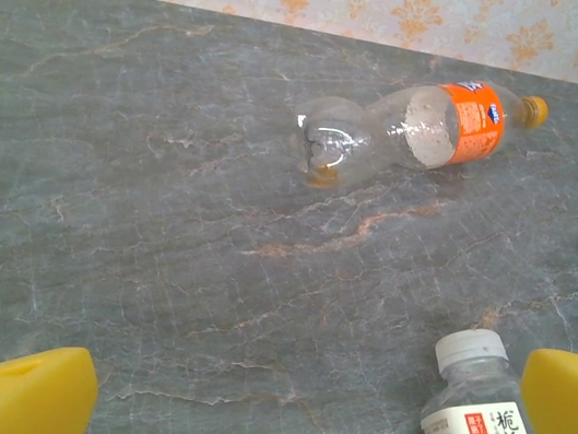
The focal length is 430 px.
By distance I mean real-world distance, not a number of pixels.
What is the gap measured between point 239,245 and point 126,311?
0.087 m

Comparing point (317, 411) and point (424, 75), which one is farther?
point (424, 75)

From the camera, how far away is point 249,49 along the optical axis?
0.457 metres

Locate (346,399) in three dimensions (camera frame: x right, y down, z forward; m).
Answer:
(0.035, 0.110, 0.259)

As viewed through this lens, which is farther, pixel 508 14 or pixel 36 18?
pixel 508 14

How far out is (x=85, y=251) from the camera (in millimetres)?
291

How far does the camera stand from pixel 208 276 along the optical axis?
29.4 centimetres

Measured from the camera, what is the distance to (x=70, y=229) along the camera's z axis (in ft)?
0.981

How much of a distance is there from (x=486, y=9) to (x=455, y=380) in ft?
1.379

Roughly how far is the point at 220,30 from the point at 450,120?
276 millimetres

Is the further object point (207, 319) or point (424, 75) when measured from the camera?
point (424, 75)

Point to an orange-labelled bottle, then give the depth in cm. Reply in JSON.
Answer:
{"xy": [417, 133], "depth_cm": 33.1}

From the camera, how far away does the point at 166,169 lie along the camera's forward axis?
0.343m

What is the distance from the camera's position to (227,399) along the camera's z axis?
25.0 centimetres

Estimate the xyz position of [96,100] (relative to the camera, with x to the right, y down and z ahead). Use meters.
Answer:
(-0.167, -0.102, 0.377)

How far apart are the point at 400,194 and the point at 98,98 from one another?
275 mm

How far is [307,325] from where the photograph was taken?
0.284m

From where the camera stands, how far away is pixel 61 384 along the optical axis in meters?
0.084
